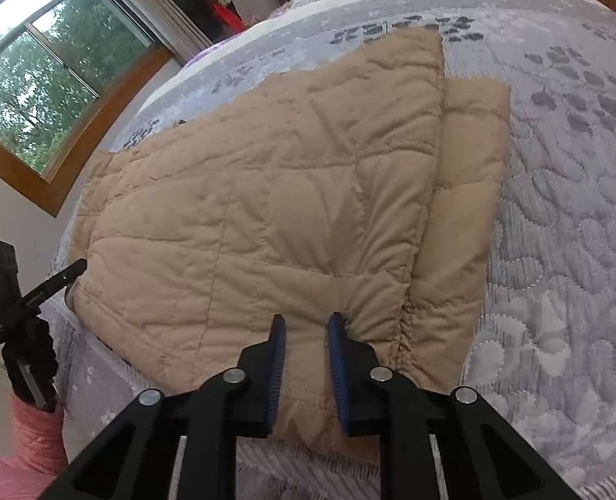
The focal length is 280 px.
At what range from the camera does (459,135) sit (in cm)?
11.6

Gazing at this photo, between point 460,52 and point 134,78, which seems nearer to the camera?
point 460,52

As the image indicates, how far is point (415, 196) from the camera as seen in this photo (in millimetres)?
109

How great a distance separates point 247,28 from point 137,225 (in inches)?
99.00

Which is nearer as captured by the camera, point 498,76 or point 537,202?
point 537,202

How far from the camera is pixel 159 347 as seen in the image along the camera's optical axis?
14.8cm

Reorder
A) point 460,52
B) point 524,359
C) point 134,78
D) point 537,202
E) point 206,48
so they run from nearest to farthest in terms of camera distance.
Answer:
point 524,359 → point 537,202 → point 460,52 → point 134,78 → point 206,48

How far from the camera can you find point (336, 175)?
133 mm

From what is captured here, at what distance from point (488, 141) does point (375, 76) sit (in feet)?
0.241

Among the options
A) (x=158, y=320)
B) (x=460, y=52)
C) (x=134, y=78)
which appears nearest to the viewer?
(x=158, y=320)

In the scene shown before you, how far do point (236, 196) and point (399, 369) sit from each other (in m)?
0.124

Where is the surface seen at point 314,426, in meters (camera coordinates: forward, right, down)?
(0.102, 0.003, 0.075)

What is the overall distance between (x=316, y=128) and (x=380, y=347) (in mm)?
119

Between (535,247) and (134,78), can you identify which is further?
(134,78)

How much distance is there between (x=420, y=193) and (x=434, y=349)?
65mm

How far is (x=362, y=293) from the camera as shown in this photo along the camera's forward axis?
0.364ft

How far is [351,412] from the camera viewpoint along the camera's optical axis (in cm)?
6.7

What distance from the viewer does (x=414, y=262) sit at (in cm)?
10.9

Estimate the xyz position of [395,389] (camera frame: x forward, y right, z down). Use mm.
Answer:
(70, 25, 40)

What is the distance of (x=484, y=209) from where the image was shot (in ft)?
0.346

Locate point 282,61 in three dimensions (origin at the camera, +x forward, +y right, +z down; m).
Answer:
(0.340, -0.037, -0.275)

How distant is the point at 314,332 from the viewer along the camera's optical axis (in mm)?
118

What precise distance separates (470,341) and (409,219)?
0.193 ft
